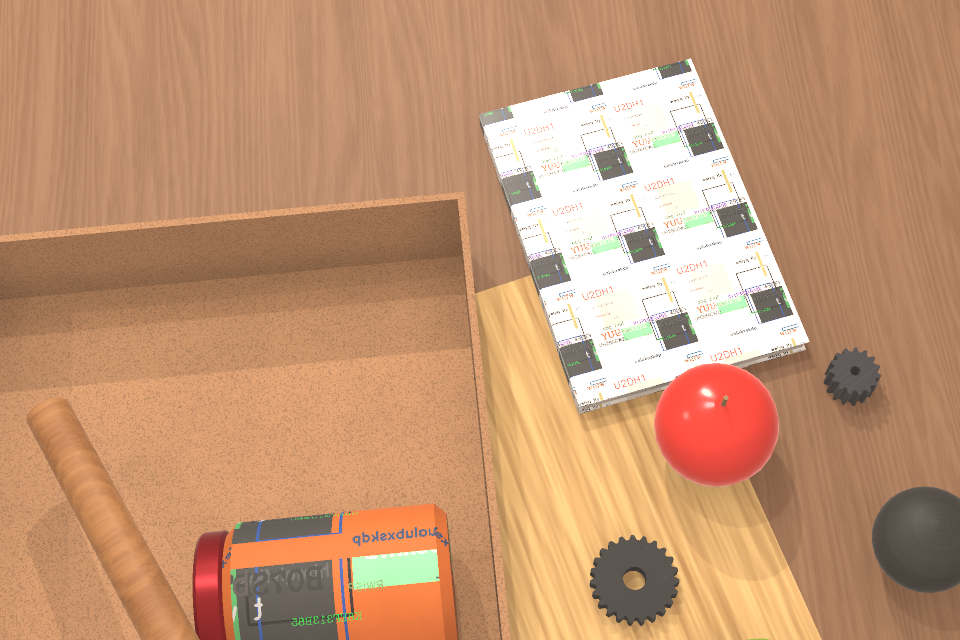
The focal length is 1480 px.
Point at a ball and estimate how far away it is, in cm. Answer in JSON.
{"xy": [919, 539], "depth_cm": 77.4}
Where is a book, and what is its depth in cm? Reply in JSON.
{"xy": [639, 234], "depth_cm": 89.5}
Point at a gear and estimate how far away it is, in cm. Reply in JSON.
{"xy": [852, 376], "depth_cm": 85.0}
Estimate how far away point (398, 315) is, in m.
0.887
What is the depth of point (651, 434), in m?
0.856
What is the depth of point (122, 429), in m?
0.862
